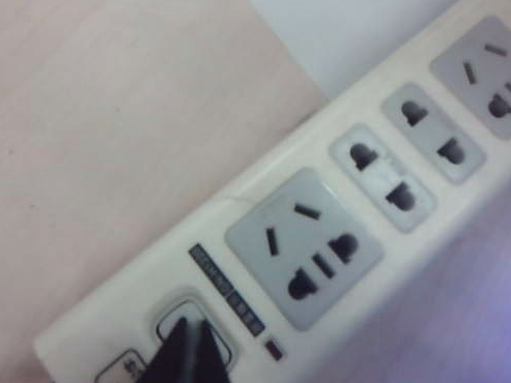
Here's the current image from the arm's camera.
> For an arm entering from the left edge of the camera's view, which of the button at 187,310 or the power strip is first in line?
A: the button
B: the power strip
A
> Does moving the power strip a short way to the left in the image take it farther from the button at 187,310?
A: yes
B: no
B
